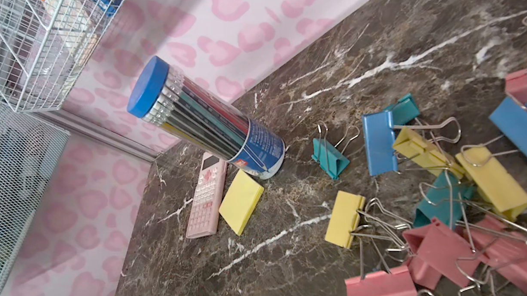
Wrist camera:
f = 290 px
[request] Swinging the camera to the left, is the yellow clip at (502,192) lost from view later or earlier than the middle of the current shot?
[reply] earlier
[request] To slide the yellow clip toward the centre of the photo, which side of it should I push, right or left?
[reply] right
